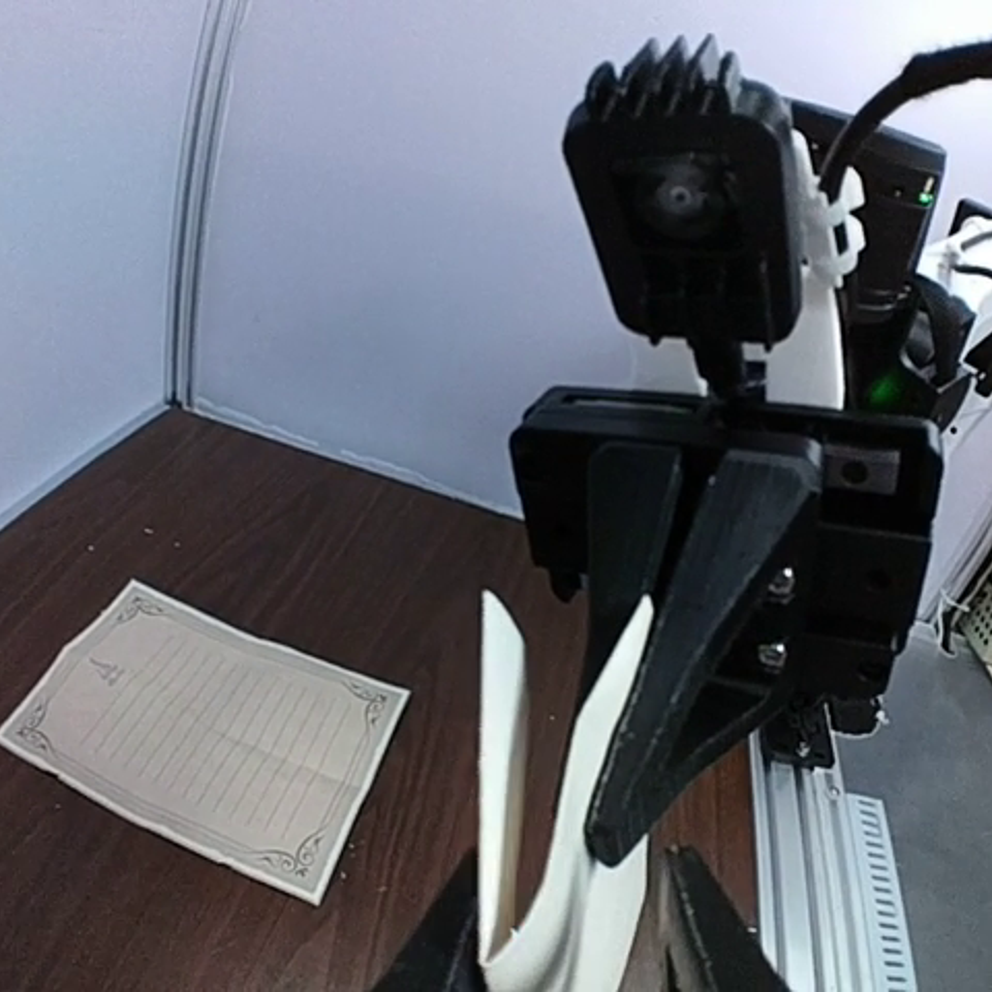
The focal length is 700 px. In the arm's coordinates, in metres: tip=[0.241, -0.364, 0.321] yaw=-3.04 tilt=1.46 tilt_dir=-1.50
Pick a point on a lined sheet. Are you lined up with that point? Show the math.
Lined sheet: pixel (238, 745)
Spot straight below the gripper: (576, 891)
Offset right in the image ~ -0.162 m
Offset up in the image ~ 0.226 m
Image right, in the arm's axes = (cos(yaw), sin(yaw)) = (cos(-3.04), sin(-3.04)) = (-0.995, -0.101)
Image up, in the arm's axes = (-sin(yaw), cos(yaw)) = (0.101, -0.995)
Move = offset right * image right + offset up * image up = -0.162 * (-0.995, -0.101) + 0.226 * (0.101, -0.995) = (0.184, -0.209) m
Target = tip + move = (0.241, -0.364) + (0.184, -0.209) = (0.425, -0.573) m
Length of the move = sqrt(0.184**2 + (-0.209)**2) = 0.278 m
Lined up (within 0.02 m)? 0.278 >= 0.02, so no
